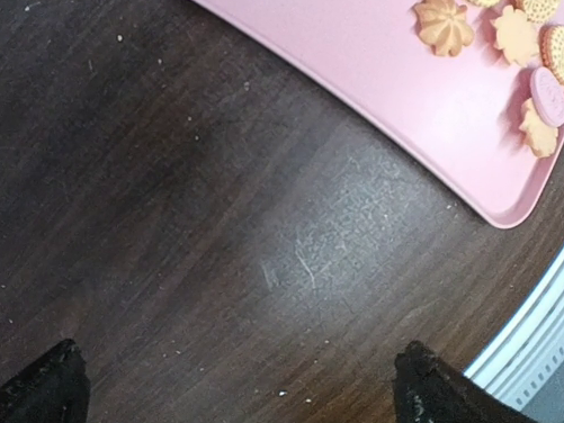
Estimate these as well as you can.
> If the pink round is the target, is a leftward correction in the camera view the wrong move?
yes
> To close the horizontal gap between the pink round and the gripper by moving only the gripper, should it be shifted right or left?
right
